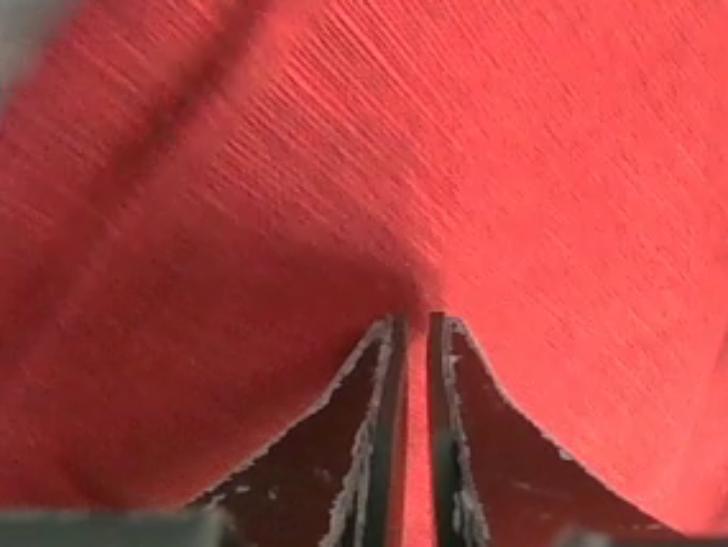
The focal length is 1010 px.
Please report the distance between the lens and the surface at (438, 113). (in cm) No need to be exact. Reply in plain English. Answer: Around 13 centimeters.
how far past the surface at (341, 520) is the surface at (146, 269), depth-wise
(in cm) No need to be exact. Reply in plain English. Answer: Depth difference is 4 centimeters.
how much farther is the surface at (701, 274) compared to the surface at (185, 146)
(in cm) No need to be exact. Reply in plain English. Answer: I'd say 9 centimeters.
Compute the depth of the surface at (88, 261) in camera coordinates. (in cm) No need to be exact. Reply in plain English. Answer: I'd say 11 centimeters.
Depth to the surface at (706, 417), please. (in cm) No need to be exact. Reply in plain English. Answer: Maybe 24 centimeters.
